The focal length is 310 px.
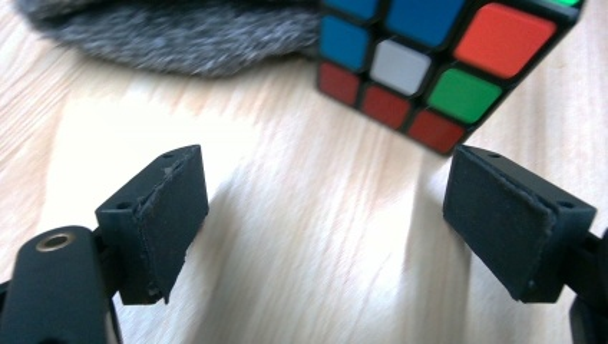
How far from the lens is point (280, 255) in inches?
3.79

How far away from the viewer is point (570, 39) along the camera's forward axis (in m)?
0.136

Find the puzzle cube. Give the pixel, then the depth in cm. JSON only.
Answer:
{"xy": [436, 60], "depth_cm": 8.3}

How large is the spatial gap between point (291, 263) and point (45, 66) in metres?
0.128

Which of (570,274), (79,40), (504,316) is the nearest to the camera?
(570,274)

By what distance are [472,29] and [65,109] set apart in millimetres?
139

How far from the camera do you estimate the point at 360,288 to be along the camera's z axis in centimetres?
9.2

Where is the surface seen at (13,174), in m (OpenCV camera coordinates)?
(-0.100, 0.001, 0.107)

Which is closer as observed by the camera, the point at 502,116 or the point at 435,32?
the point at 435,32

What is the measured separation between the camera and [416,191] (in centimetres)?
10.6

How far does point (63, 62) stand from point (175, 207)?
103 mm

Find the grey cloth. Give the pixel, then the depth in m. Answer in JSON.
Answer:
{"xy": [172, 35], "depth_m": 0.113}

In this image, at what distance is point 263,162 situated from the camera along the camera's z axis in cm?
10.9

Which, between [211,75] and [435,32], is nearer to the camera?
[435,32]

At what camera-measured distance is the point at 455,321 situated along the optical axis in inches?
3.51

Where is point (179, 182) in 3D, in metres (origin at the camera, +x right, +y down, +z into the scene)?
(-0.030, 0.003, 0.076)

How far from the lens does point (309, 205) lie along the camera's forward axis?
0.103m

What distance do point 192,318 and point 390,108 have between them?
0.297 ft

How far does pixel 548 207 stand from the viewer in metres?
0.061
